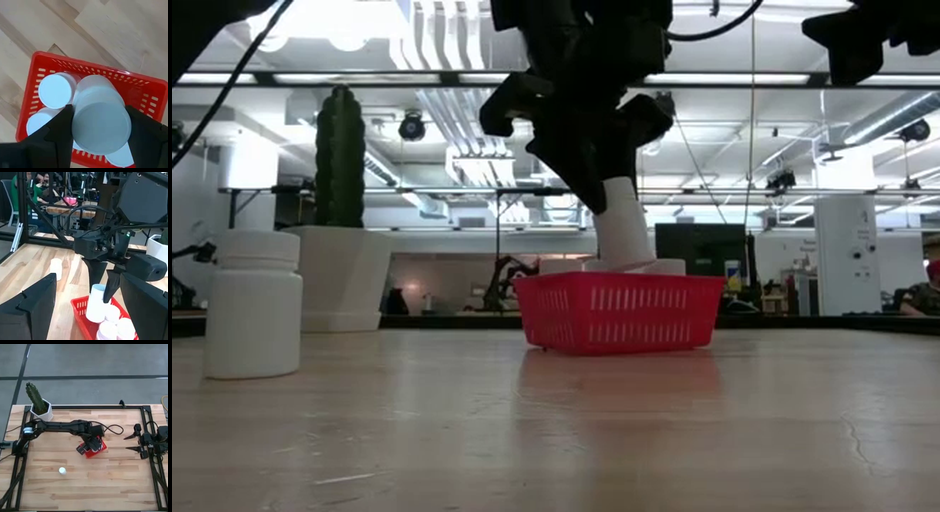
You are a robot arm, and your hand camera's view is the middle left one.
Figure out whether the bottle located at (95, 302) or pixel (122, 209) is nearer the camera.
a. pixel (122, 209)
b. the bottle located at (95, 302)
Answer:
a. pixel (122, 209)
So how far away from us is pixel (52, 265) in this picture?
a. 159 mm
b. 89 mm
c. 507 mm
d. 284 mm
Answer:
c. 507 mm
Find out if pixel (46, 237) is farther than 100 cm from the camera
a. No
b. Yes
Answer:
a. No
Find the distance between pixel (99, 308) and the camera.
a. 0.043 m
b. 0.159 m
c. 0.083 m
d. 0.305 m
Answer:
d. 0.305 m
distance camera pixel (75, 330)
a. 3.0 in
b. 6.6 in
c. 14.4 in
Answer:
c. 14.4 in
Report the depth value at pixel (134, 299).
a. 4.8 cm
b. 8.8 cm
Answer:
b. 8.8 cm
